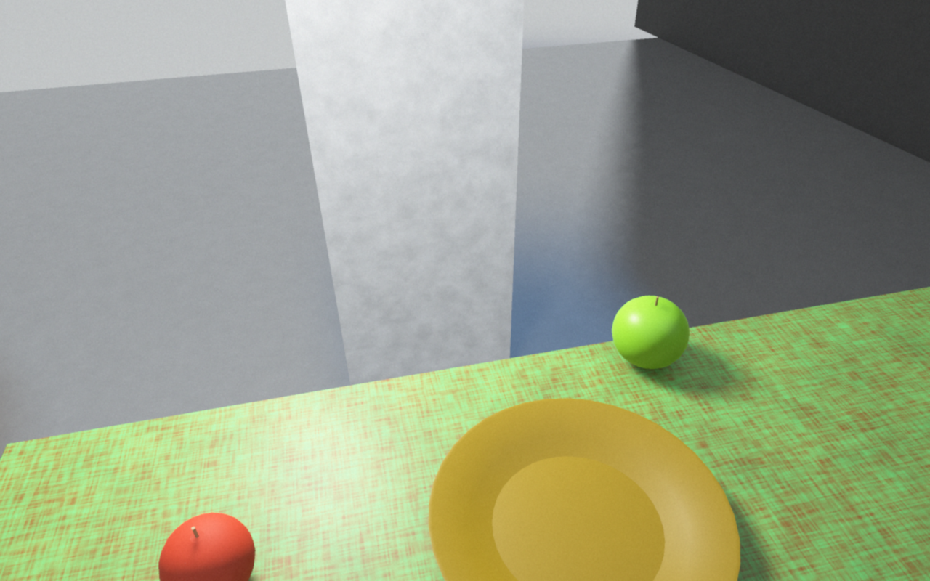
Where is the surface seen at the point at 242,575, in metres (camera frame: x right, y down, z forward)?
(-0.157, 0.201, 0.449)

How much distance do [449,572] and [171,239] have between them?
252.3 cm

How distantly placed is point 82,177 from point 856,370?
3394 millimetres

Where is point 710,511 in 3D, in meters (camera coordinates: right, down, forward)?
(0.193, 0.174, 0.501)

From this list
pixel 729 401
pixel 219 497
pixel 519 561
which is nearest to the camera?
pixel 519 561

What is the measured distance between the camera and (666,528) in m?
0.506

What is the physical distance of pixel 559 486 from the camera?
539 millimetres

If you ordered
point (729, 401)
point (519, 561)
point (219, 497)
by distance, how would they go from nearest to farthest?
point (519, 561), point (219, 497), point (729, 401)

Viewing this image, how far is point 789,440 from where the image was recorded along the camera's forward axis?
580mm

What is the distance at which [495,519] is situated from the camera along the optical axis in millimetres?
515

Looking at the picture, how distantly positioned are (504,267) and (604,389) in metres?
1.132

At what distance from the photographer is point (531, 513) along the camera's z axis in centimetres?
51.9

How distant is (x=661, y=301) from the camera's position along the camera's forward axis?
0.635 meters

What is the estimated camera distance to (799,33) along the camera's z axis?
366.3 cm

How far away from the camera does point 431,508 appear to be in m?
0.500

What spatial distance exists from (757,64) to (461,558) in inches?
169.47

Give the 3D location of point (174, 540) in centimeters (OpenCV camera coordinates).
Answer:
(-20.4, 17.5, 44.5)

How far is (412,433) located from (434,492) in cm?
8.9

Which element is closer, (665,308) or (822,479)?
(822,479)

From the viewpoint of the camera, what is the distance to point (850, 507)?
52.4cm

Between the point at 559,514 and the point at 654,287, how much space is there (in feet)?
6.294

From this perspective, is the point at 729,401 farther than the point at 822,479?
Yes
